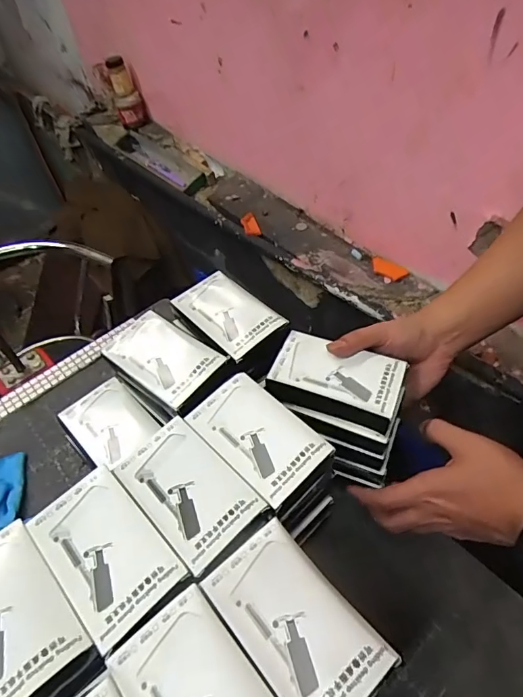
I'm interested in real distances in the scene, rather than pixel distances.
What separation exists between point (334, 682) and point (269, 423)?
0.178 metres

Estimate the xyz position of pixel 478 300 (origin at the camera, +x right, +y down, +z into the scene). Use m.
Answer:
(0.194, -0.043, 0.405)

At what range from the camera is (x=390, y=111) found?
0.698m

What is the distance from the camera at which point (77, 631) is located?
11.39 inches

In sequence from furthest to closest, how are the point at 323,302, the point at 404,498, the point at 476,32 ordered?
the point at 323,302
the point at 476,32
the point at 404,498

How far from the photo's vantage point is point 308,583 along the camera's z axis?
29.8 centimetres

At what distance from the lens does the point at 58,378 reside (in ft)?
1.991

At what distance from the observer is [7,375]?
25.30 inches

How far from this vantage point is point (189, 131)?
49.53 inches

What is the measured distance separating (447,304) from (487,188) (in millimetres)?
327

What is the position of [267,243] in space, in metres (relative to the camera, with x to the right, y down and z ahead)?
(0.012, -0.217, 0.936)

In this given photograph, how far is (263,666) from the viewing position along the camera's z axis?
27.3cm

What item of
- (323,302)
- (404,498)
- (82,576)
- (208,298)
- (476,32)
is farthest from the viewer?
(323,302)

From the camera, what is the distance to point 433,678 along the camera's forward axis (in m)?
0.376

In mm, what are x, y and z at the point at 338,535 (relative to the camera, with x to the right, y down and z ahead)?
(74, 180, 436)

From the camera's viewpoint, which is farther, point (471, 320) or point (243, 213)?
point (243, 213)

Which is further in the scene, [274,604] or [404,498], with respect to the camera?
[404,498]

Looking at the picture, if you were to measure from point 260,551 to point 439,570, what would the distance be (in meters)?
0.208

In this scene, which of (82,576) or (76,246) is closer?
(82,576)

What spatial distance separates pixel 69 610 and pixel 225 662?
0.353 feet

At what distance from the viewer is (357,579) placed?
42.0 cm

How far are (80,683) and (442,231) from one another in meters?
0.732

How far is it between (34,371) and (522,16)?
0.752 metres
